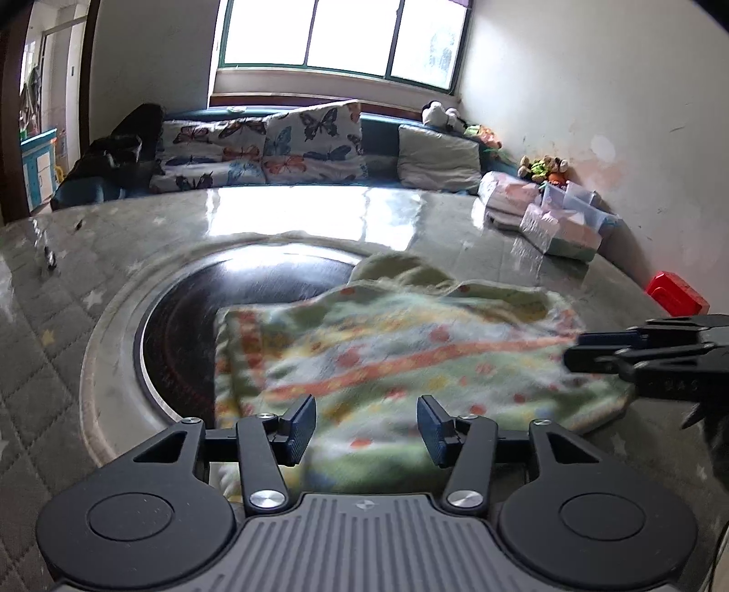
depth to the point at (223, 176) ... 55.5 inches
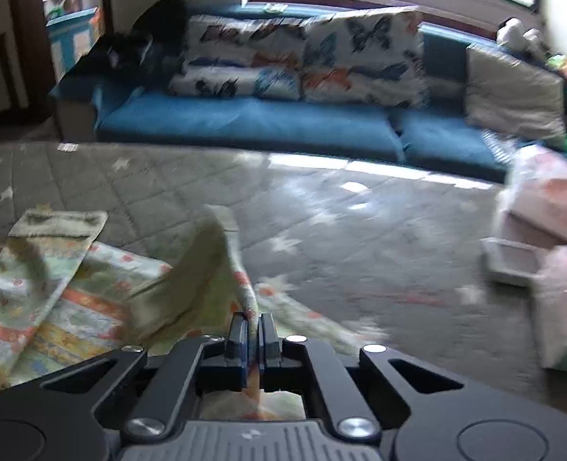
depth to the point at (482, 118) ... 56.5 inches
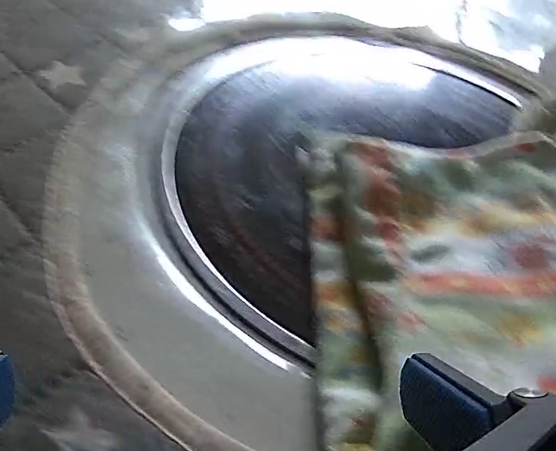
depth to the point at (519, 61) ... 15.1 inches
